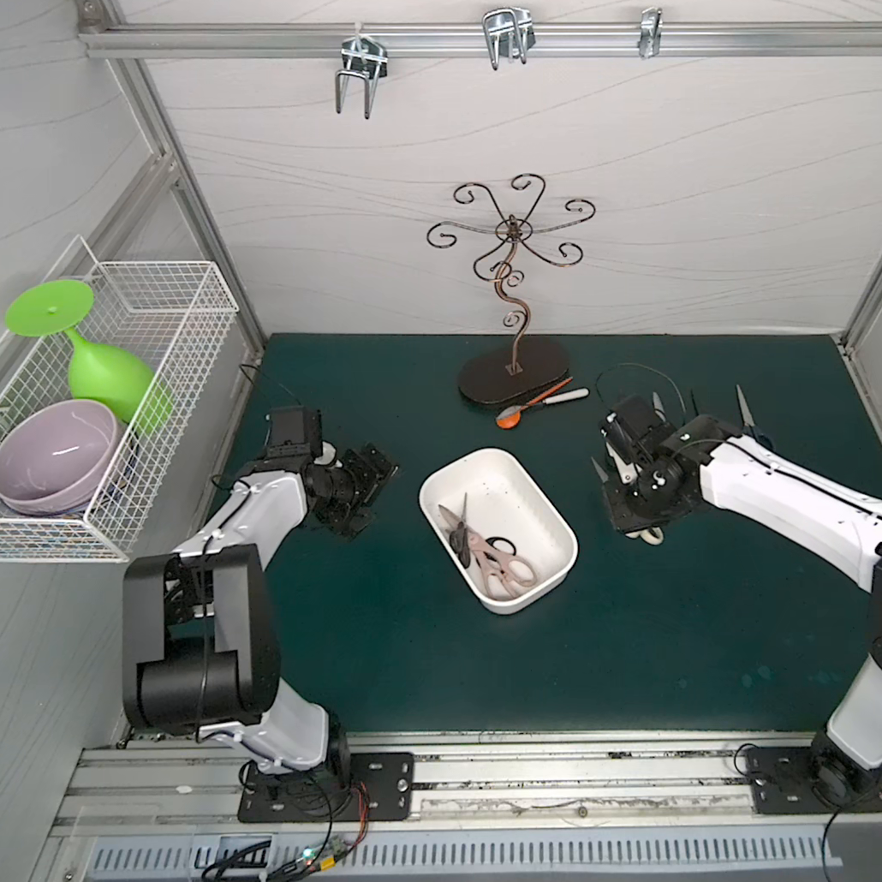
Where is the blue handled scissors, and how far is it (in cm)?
(747, 418), 111.5 cm
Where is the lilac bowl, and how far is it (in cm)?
(53, 455), 62.8 cm
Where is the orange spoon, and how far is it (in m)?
(508, 418), 1.113 m
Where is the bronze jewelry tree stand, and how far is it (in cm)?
(522, 372), 116.5 cm
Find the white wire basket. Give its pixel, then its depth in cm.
(62, 437), 62.4 cm
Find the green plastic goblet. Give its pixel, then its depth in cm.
(121, 379), 64.2 cm
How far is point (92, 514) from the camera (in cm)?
55.2
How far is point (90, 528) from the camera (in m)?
0.55
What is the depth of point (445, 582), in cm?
88.5
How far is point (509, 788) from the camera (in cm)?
76.8
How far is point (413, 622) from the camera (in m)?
0.90
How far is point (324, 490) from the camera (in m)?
0.74
